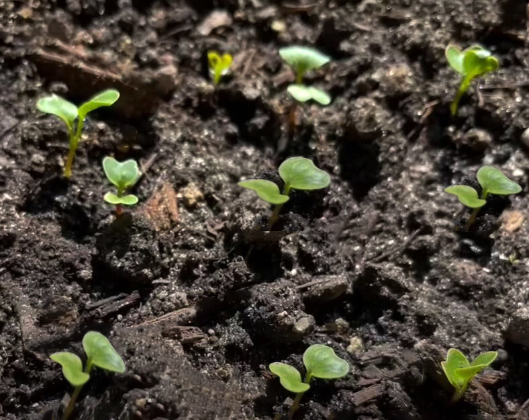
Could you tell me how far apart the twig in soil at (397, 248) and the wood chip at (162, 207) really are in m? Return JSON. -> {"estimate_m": 0.068}
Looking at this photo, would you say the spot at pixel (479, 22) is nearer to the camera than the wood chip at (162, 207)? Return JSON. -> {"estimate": false}
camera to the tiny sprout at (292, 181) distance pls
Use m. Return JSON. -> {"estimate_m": 0.237}
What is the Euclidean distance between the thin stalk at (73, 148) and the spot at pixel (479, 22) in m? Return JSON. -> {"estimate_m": 0.139}
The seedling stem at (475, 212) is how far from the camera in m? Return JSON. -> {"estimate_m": 0.246}
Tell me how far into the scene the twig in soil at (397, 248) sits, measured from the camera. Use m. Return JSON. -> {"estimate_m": 0.247}
